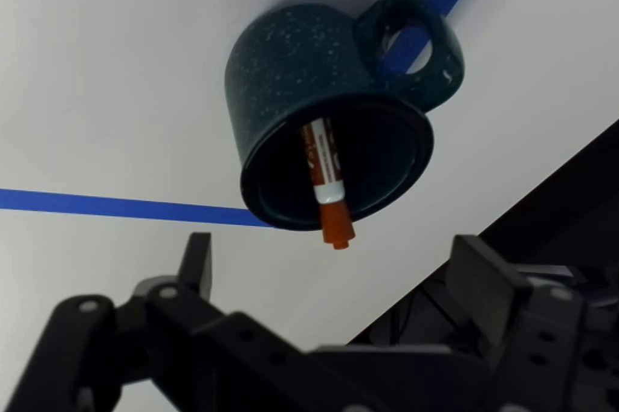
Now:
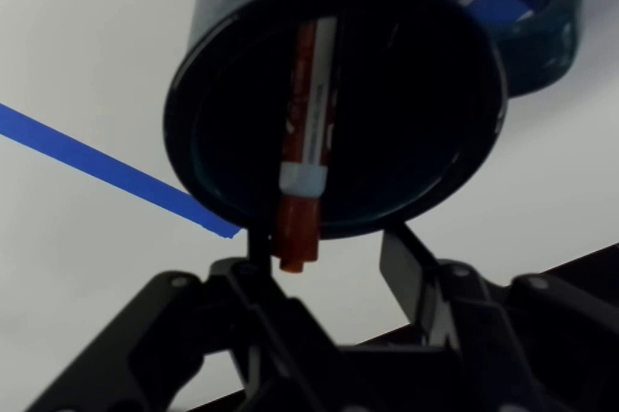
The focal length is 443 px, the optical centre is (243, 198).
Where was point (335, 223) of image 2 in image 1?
[358, 210]
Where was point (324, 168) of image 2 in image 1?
[340, 181]
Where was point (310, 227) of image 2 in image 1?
[343, 218]
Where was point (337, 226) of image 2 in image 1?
[360, 211]
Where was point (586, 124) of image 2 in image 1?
[530, 56]
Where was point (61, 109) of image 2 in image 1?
[149, 186]
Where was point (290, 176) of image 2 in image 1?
[321, 193]
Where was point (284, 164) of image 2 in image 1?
[315, 187]
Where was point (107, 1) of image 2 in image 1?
[161, 113]
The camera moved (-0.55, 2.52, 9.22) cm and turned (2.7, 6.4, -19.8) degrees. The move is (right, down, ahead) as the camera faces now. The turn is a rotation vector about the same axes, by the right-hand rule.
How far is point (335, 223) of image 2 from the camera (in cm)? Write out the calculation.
Match in image 1: (358, 210)
Lens distortion: small
With the camera's turn undone = (358, 210) rotated by (-2.7, -6.4, 19.8) degrees = (294, 259)
Shift in x = 294 − 335 = -41 px
Pixels from centre = 294 − 243 = 51 px
Depth = (focal length × move right − pixels from centre × move ahead) / shift = (443 × (-0.55) − 51 × 9.22) / (-41) = (-243.65 − 470.22) / (-41) = -713.87 / (-41) = 17.4 cm
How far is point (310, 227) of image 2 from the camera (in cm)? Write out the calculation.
Match in image 1: (343, 218)
Lens distortion: small
With the camera's turn undone = (343, 218) rotated by (-2.7, -6.4, 19.8) degrees = (277, 262)
Shift in y = 262 − 227 = 35 px
Pixels from centre = 262 − 198 = 64 px
Depth = (focal length × move down − pixels from centre × move ahead) / shift = (443 × 2.52 − 64 × 9.22) / 35 = (1116.36 − 590.08) / 35 = 526.28 / 35 = 15.0 cm
